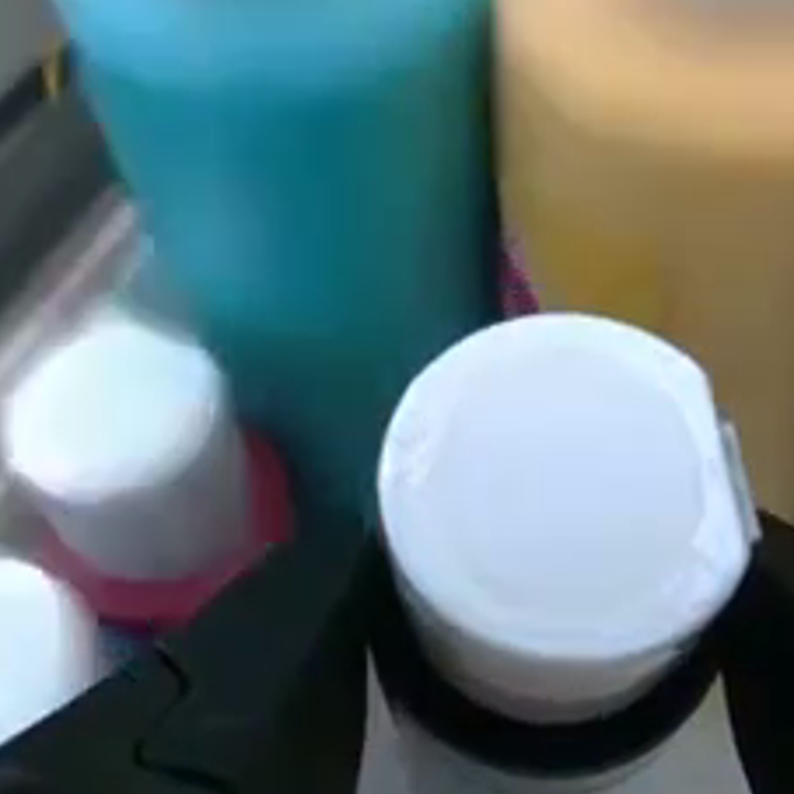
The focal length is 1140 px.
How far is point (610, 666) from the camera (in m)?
0.079
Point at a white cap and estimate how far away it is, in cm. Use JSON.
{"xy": [561, 480], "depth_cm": 8.4}
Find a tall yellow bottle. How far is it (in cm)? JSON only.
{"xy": [739, 15], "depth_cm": 10.2}
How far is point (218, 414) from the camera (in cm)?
13.3
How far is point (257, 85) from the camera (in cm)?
10.8
